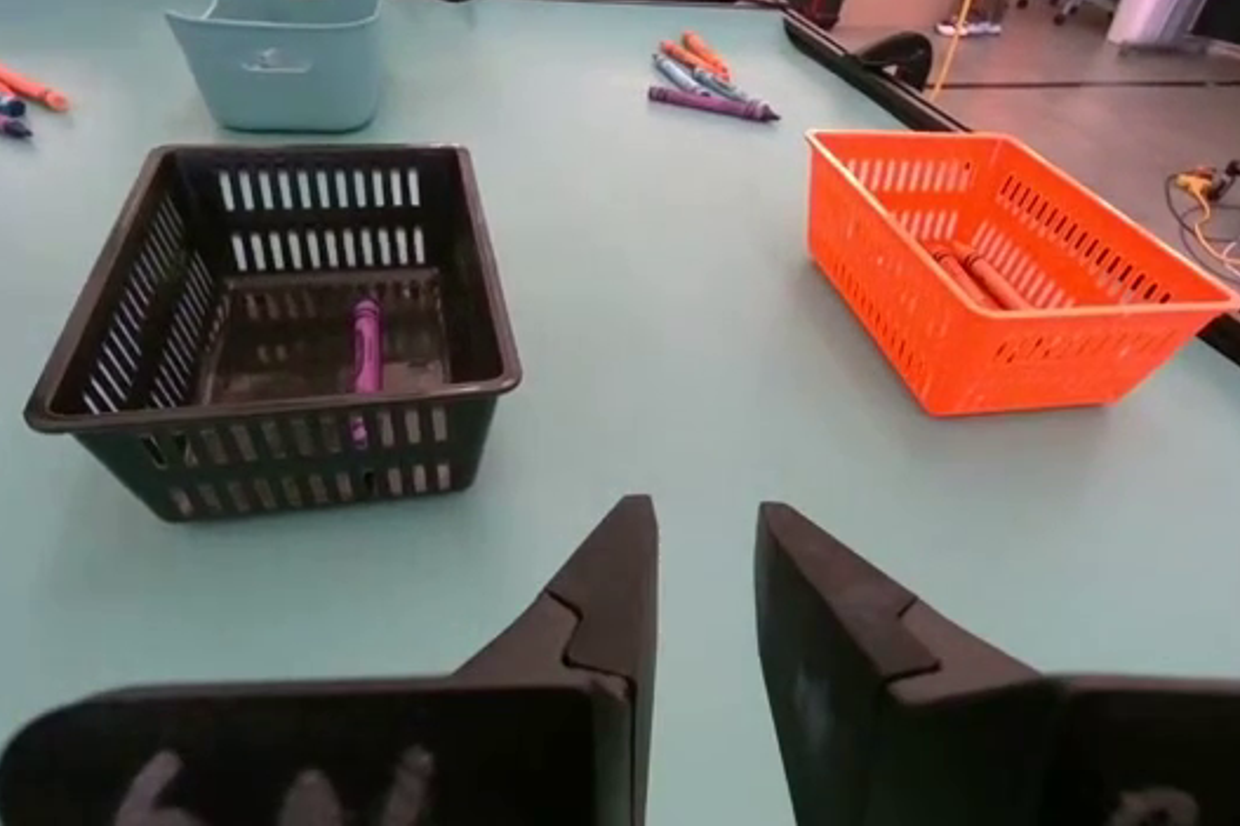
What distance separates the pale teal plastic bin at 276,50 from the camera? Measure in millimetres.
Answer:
Around 386 millimetres.
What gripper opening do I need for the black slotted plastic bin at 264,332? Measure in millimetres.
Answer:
Around 112 millimetres.
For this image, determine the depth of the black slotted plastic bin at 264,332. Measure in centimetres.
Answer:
Around 28.4 centimetres.
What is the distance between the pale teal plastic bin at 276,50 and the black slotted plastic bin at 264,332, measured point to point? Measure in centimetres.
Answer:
Around 18.9 centimetres.
